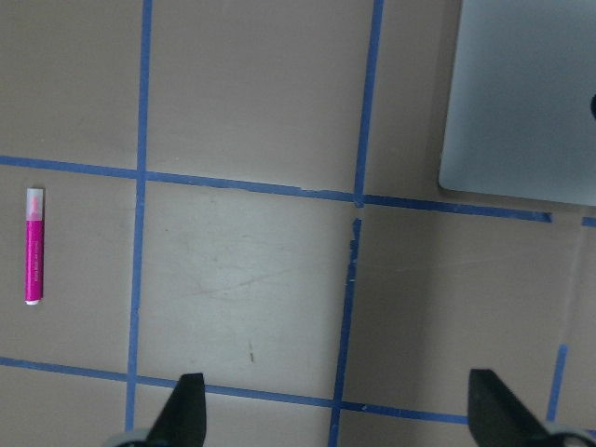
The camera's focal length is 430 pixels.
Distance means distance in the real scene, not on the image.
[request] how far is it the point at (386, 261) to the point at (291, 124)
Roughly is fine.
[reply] about 18 cm
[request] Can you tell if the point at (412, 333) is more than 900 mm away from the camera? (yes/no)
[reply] no
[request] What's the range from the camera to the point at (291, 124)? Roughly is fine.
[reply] about 46 cm
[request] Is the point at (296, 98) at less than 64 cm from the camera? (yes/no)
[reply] yes
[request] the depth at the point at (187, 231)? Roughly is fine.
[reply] about 48 cm
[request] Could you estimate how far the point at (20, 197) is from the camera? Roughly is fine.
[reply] about 49 cm
